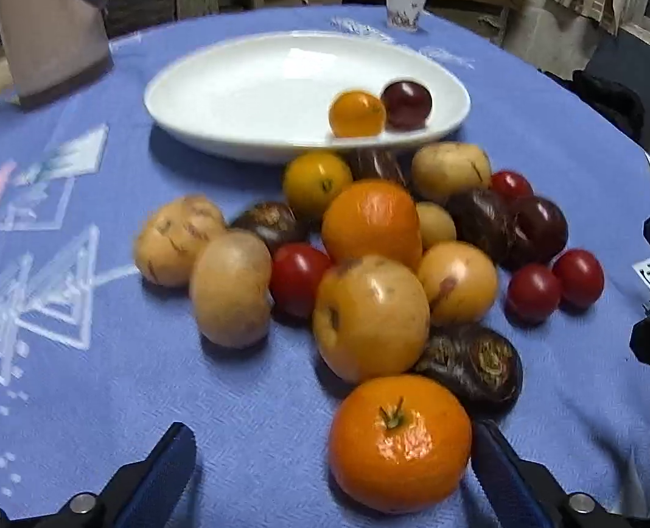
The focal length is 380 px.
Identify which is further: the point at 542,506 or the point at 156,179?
the point at 156,179

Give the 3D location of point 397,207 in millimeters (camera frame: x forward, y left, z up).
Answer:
(150, -29, 23)

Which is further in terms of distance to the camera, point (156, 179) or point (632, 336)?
point (156, 179)

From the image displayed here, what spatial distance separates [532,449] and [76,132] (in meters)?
0.432

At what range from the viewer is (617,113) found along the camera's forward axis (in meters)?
0.828

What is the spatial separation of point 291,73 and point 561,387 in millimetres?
348

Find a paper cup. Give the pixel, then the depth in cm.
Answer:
[406,7], 50.3 cm

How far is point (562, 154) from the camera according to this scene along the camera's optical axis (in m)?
0.286

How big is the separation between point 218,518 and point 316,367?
0.070 metres

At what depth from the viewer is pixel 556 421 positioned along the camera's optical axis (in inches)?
4.97

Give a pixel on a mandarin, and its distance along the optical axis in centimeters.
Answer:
[400,443], 9.2 centimeters

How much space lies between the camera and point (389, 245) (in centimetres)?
14.4

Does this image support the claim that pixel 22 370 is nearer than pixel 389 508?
No

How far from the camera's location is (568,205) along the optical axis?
0.762ft

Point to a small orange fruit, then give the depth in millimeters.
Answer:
(357, 114), 222 millimeters

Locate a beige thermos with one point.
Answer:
[50, 13]

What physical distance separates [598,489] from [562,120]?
1.276 ft

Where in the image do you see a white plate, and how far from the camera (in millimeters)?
[241,92], 310 millimeters

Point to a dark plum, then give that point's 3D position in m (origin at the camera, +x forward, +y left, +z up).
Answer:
(406, 104), at (0.243, -0.055, 0.114)

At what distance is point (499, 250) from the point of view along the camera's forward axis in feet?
0.532

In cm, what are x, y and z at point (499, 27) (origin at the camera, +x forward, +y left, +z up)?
(138.2, -79.8, 116.8)

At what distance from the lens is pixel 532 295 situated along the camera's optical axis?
15.3 cm

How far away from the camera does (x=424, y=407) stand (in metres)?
0.098
